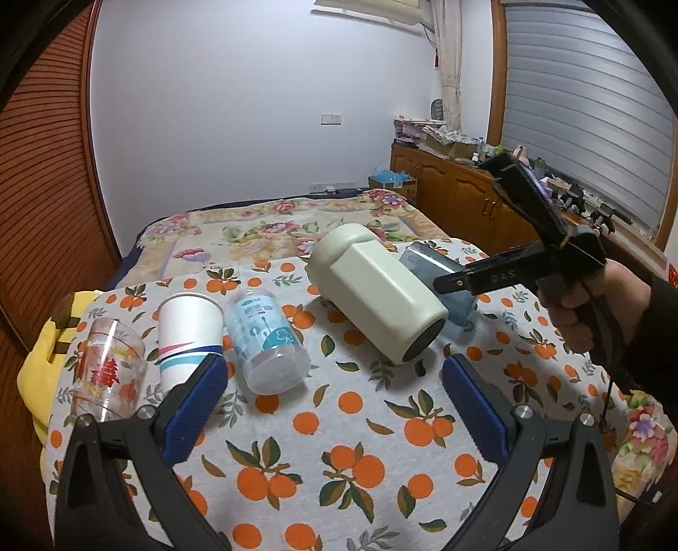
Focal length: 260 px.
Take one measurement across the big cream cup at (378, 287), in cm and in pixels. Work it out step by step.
Actual size: about 7.2 cm
Edge pixels: (348, 318), (402, 264)
Size in the image = sqrt((402 - 348)^2 + (318 - 264)^2) = 76 px
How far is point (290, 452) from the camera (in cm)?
16.4
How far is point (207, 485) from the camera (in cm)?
13.0
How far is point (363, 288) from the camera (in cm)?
22.8
